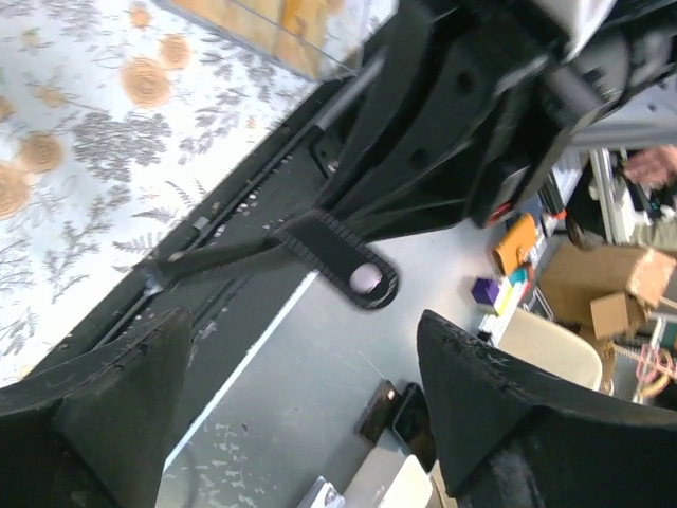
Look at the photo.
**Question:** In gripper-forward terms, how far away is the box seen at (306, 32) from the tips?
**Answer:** Close to 0.422 meters.

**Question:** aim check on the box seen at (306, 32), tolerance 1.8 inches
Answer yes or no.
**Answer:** No.

